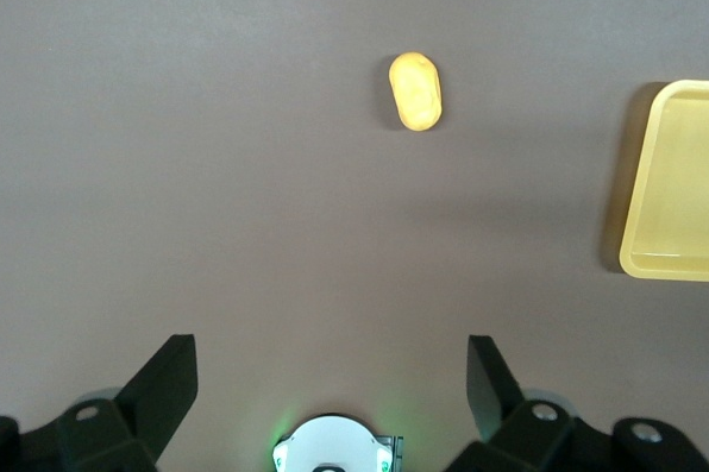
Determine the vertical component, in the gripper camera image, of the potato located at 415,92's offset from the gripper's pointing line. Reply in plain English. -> Move 145 mm up.
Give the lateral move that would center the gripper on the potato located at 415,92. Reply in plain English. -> 72 mm right.
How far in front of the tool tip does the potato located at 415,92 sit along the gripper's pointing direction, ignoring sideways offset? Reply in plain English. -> About 387 mm.
